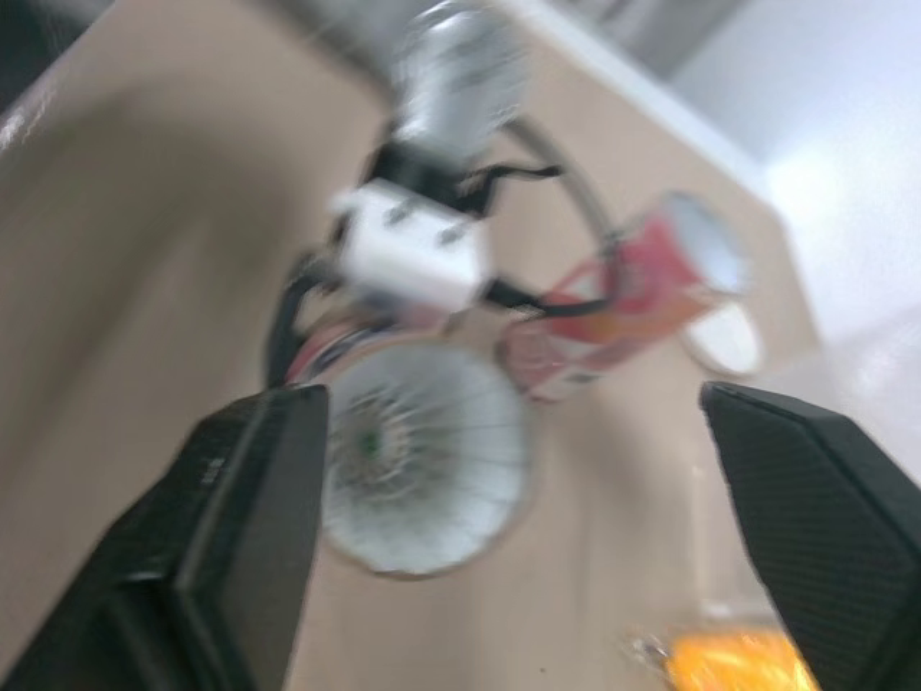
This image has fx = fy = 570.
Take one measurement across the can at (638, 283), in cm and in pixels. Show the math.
Physical size ≈ 15.1 cm
Opposite edges: (505, 362), (729, 230)
Apparent size = sqrt((729 - 505)^2 + (362 - 230)^2) = 260 px
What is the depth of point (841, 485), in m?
0.066
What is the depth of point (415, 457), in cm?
30.1
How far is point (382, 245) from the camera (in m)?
0.202
